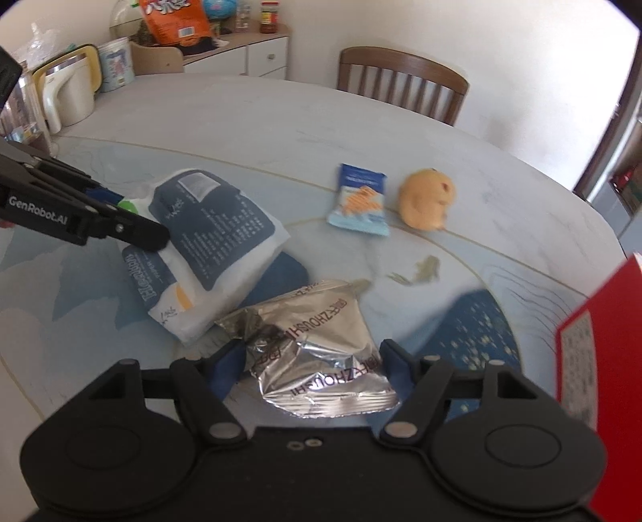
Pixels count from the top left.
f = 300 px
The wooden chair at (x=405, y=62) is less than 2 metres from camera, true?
Yes
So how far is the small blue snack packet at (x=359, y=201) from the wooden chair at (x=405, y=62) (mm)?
Roughly 855 millimetres.
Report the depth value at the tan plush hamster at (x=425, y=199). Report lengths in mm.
Roughly 217 millimetres from the viewpoint.
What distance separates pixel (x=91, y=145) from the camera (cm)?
32.8 centimetres, roughly.
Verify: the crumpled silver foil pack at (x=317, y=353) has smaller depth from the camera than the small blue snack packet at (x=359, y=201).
Yes
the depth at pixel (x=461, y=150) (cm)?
That's 36.9 centimetres.
